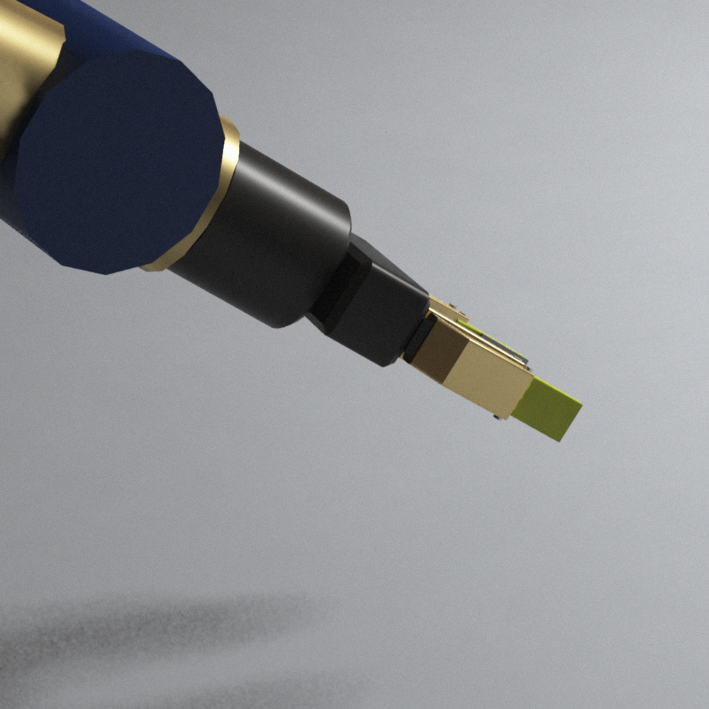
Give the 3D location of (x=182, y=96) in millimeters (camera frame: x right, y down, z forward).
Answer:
(-77, -116, 1415)

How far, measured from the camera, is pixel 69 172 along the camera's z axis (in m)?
1.399

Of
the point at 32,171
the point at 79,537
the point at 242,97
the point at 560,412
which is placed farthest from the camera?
the point at 242,97

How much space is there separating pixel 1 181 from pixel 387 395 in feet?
1.582

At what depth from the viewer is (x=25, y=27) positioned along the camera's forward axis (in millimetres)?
1385

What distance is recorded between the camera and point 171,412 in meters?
1.822

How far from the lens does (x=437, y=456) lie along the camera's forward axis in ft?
5.780

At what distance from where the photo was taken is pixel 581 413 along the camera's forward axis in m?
1.806

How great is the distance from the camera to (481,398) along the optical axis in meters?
1.497

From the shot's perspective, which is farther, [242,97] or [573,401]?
[242,97]

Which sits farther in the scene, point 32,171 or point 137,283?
point 137,283

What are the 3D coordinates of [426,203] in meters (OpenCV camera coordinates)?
(0.048, -0.101, 2.098)

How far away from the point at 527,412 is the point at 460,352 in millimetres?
61

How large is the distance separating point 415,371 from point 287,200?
403 millimetres

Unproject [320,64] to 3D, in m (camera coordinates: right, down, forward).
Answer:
(-0.026, -0.216, 2.347)

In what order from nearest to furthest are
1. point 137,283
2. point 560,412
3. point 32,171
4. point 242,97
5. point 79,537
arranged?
1. point 32,171
2. point 560,412
3. point 79,537
4. point 137,283
5. point 242,97

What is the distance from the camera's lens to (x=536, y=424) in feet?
5.019

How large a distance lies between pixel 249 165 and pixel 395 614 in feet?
0.880

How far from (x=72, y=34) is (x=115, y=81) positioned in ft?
0.122

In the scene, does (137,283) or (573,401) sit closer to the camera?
(573,401)

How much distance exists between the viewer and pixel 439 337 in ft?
4.877

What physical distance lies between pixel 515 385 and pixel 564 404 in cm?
4.0

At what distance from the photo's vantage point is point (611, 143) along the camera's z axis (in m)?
2.186
